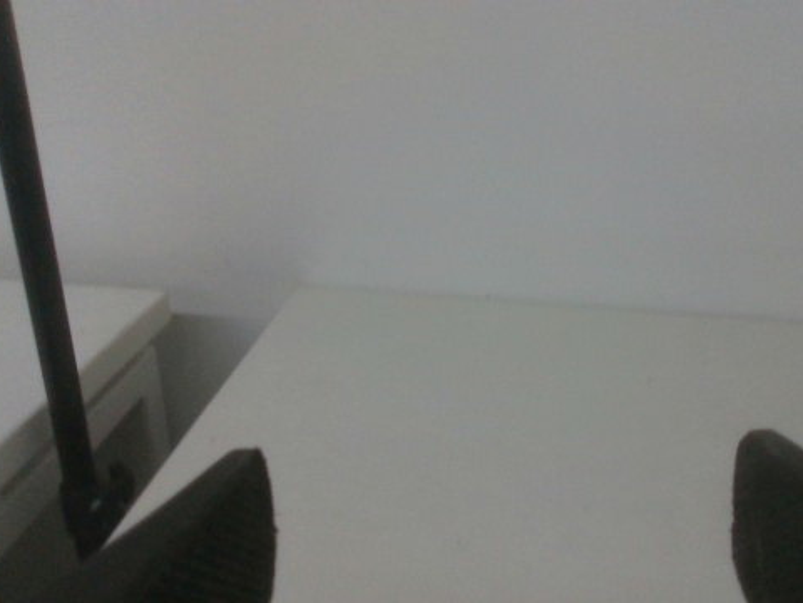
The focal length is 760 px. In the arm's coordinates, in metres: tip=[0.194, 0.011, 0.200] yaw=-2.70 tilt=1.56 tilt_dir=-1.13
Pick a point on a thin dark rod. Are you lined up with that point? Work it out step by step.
Thin dark rod: pixel (34, 287)
Where the gripper would land if lowered vertically: below the picture
Error right in the picture ≈ -0.238 m
Error up in the picture ≈ 0.280 m
Picture right, in the arm's axes = (cos(yaw), sin(yaw)) = (cos(-2.70), sin(-2.70)) = (-0.904, -0.427)
Picture up, in the arm's axes = (-sin(yaw), cos(yaw)) = (0.427, -0.904)
Move = error right × picture right + error up × picture up = -0.238 × (-0.904, -0.427) + 0.280 × (0.427, -0.904) = (0.335, -0.151) m
New position = tip + move = (0.194, 0.011) + (0.335, -0.151) = (0.529, -0.140) m
Distance to move = √(0.335² + (-0.151)²) = 0.367 m
Lined up (within 0.02 m)? 0.367 ≥ 0.02, so no
